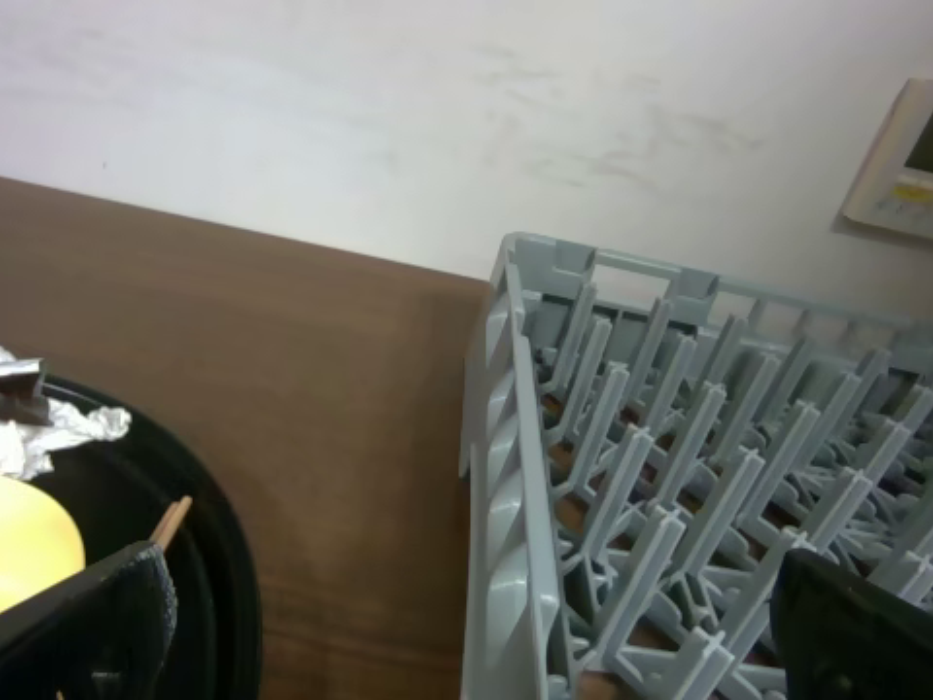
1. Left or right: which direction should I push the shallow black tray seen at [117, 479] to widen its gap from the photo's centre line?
Left
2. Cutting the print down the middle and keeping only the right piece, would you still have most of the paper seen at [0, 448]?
No
